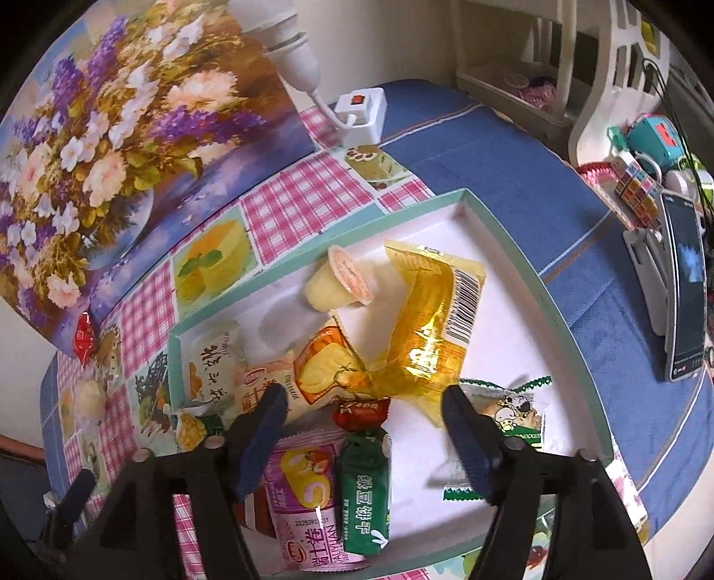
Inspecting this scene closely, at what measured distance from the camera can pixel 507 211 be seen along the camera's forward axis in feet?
0.694

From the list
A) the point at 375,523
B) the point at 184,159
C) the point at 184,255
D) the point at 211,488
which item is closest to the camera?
the point at 211,488

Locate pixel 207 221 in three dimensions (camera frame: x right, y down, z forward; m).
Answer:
(-0.200, -0.120, 0.301)

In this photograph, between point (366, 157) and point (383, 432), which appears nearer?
point (383, 432)

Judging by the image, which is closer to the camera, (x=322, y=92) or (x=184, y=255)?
(x=184, y=255)

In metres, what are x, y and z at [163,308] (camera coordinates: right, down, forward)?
(-0.237, -0.006, 0.266)

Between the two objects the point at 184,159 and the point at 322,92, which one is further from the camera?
the point at 322,92

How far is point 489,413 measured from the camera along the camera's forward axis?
0.467ft

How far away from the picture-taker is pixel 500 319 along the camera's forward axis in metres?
0.180

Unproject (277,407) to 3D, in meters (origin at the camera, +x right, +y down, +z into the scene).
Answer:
(-0.031, 0.035, 0.095)

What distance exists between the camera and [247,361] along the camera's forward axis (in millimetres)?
213

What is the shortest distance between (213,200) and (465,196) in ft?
0.949

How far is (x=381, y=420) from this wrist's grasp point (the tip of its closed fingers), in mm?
37

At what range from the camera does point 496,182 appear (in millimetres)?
225

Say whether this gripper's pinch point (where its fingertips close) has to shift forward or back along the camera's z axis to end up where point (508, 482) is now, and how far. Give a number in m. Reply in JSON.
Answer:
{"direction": "back", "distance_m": 0.073}

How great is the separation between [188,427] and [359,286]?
15.9 cm

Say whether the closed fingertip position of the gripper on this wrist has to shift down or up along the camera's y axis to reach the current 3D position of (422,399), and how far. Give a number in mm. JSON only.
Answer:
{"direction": "down", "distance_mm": 19}

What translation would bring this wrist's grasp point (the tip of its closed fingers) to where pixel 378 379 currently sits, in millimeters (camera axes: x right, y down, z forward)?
(9, 1, 26)

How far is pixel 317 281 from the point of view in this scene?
0.622 ft

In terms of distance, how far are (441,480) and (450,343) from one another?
0.094 meters

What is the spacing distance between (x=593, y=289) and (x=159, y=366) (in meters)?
0.433

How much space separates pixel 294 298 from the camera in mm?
223

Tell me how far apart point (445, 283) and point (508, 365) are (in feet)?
0.250

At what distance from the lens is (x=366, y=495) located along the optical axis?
121 mm

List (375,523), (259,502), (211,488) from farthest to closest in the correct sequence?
(259,502) → (375,523) → (211,488)

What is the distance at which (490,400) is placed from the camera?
14.8 cm

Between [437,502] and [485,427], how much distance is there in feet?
0.370
